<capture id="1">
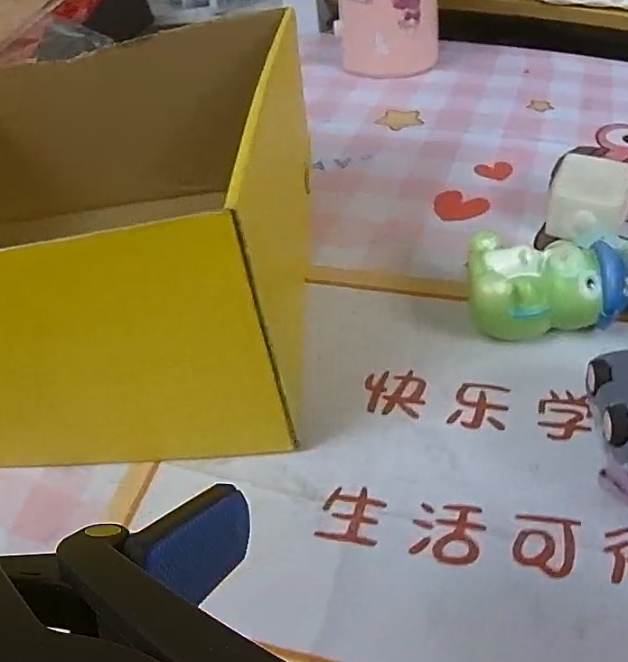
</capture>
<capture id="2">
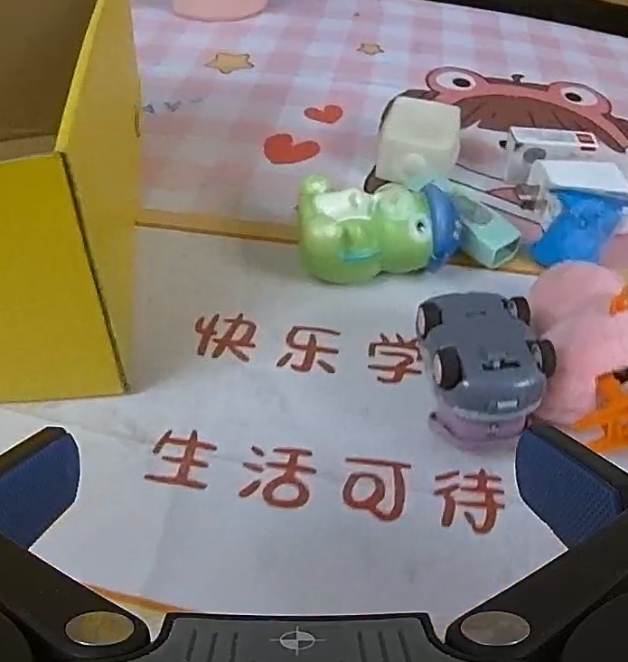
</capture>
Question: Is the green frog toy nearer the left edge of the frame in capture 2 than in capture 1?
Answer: Yes

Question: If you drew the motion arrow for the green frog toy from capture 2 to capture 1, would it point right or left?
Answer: Right

